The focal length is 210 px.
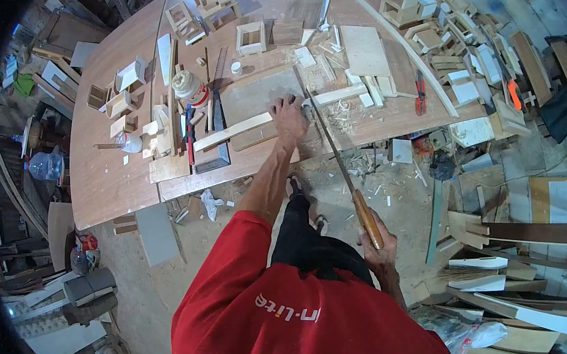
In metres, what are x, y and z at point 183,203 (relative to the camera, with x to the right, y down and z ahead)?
(-0.733, 0.191, 1.409)

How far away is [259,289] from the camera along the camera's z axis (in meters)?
0.24

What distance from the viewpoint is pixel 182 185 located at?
23.80 inches

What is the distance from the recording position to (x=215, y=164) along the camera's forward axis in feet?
1.94

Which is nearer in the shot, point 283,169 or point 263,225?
point 263,225

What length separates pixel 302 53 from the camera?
1.901ft

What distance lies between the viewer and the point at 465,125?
50.2cm

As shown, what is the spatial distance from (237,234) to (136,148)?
60.5 centimetres

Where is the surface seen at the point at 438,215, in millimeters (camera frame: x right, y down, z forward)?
(1116, 277, 1197)

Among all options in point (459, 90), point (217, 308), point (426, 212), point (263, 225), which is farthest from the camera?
point (426, 212)

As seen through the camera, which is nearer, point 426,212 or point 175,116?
point 175,116

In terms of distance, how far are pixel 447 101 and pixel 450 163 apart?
3.101ft

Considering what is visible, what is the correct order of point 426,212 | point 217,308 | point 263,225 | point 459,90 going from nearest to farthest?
point 217,308
point 263,225
point 459,90
point 426,212

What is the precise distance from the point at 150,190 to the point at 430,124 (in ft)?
3.10

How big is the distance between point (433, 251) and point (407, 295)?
15.83 inches

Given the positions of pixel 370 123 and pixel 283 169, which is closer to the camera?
pixel 283 169

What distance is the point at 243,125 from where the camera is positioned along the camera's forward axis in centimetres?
56.2

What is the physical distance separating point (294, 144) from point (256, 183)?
0.14m

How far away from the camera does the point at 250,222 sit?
34.5cm

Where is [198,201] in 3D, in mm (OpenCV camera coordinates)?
(-609, 171, 1403)

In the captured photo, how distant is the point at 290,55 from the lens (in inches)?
23.26

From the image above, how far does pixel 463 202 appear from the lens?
3.890 ft

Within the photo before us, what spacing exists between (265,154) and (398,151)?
3.249ft
